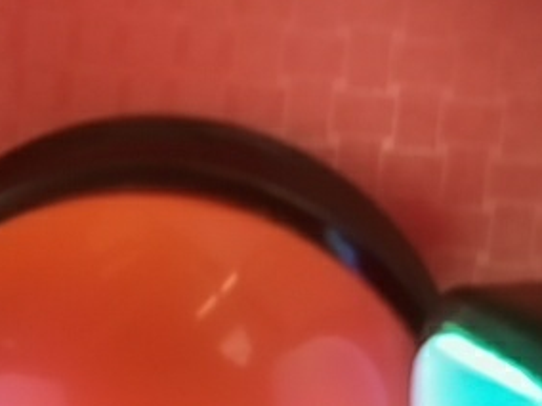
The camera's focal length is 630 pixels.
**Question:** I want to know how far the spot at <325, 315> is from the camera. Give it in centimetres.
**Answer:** 7.2 centimetres

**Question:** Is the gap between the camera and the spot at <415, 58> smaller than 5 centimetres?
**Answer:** no

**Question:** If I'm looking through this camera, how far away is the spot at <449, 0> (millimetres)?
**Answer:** 96 millimetres

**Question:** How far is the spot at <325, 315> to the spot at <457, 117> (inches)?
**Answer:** 1.7 inches

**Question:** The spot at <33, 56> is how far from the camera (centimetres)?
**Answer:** 9.0 centimetres

